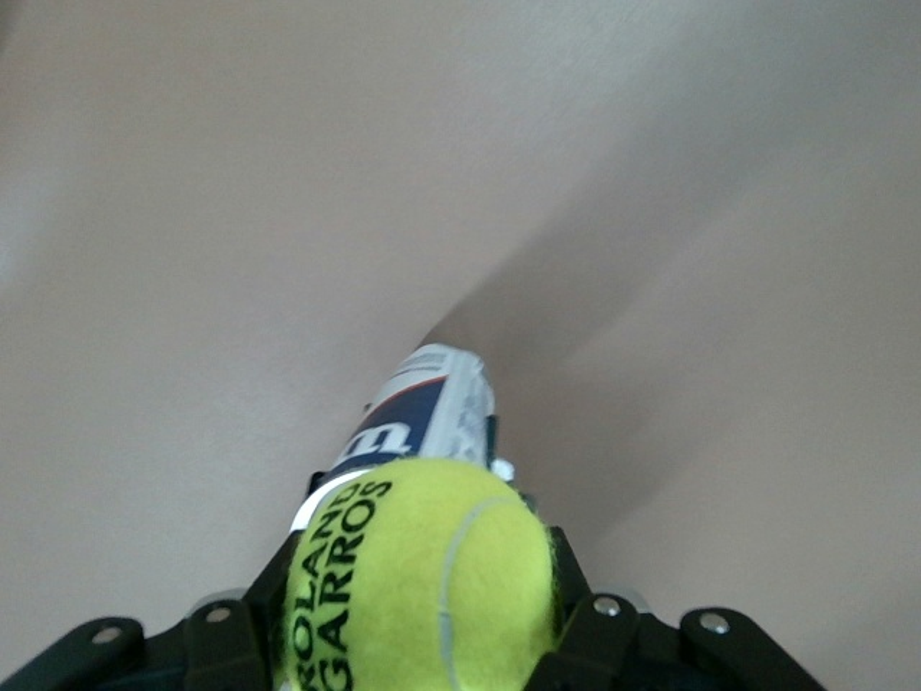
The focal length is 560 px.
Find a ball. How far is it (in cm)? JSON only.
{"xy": [420, 576], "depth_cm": 10.9}
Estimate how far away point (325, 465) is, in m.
0.439
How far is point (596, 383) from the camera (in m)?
0.406
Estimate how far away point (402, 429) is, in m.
0.277
